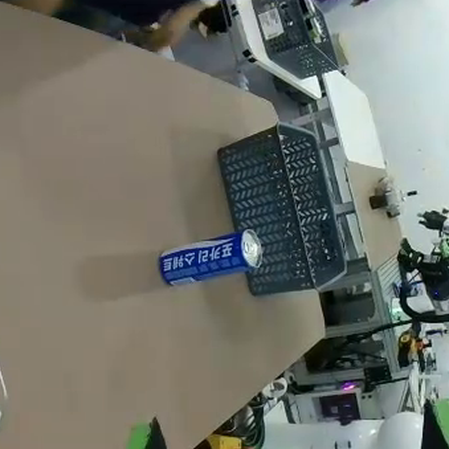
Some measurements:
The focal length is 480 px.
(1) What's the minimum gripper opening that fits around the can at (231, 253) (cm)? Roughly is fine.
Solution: 5 cm.
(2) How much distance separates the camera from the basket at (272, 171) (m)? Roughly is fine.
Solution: 0.81 m.
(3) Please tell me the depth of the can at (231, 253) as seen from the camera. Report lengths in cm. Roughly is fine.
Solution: 60 cm.
